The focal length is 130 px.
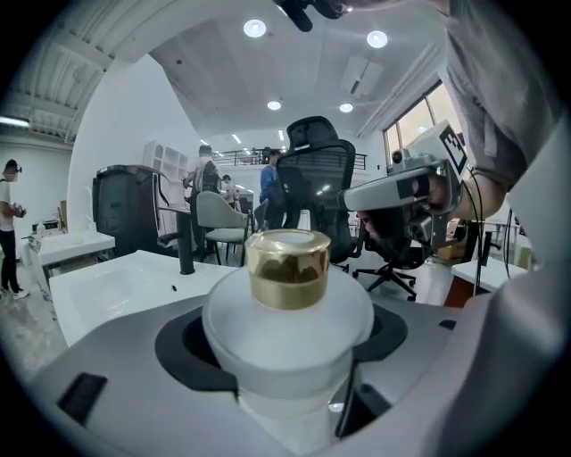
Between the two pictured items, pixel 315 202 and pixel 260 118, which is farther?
pixel 260 118

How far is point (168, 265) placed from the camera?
35.3cm

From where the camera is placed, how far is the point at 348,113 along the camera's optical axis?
472.9 cm

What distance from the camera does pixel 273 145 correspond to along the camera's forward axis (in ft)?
20.374

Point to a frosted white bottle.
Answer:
[288,330]

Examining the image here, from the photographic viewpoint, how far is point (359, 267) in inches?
59.73

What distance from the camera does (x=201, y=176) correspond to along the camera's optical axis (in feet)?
4.836

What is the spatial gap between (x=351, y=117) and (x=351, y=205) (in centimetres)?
751.3

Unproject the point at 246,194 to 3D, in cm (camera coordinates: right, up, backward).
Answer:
(-179.3, 150.3, -612.0)

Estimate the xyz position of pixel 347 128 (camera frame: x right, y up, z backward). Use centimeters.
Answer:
(309.2, 483.9, -543.2)

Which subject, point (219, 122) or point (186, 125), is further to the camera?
point (219, 122)

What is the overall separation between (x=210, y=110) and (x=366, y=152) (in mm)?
7898

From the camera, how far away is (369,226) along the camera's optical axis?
0.552 feet

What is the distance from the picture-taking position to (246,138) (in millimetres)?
5926

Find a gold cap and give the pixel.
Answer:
(288, 267)

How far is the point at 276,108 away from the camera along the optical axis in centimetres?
447.7

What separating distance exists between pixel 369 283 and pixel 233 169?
259.54 inches

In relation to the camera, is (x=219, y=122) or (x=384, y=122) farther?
(x=219, y=122)

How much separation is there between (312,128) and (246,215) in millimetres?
776
